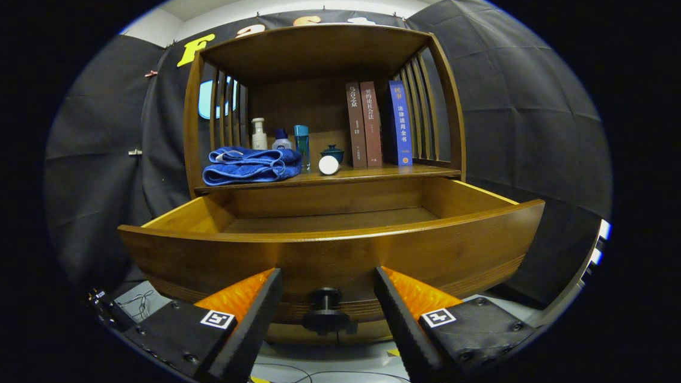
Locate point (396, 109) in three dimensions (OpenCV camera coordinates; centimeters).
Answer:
(14.7, -24.3, 45.2)

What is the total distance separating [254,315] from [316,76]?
71.6 cm

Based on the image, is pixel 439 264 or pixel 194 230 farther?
pixel 194 230

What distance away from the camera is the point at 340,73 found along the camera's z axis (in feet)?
1.820

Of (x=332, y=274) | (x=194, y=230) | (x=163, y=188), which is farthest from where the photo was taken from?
(x=163, y=188)

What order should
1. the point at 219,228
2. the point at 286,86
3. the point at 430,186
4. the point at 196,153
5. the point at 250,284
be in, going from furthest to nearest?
the point at 286,86
the point at 430,186
the point at 219,228
the point at 196,153
the point at 250,284

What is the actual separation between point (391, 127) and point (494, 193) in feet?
1.990

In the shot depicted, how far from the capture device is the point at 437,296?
8.6cm

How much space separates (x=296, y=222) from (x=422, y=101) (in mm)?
465

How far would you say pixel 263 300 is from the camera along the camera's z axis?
0.286ft

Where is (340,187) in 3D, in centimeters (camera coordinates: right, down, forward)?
(0.1, -0.9, 44.5)

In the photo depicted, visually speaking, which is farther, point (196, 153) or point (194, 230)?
point (196, 153)

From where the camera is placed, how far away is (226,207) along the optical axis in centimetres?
40.1

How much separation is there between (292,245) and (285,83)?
681 millimetres

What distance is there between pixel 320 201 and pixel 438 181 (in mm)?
267

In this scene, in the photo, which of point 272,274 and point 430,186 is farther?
point 430,186

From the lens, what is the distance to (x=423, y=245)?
0.132 metres

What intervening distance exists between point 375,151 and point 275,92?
0.432 metres

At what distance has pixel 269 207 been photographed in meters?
0.453

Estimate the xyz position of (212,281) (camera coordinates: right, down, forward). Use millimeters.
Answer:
(-111, 91, 128)

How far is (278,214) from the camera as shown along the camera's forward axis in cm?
45.9

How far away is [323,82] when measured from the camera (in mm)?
586

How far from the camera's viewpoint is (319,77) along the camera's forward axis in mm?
572
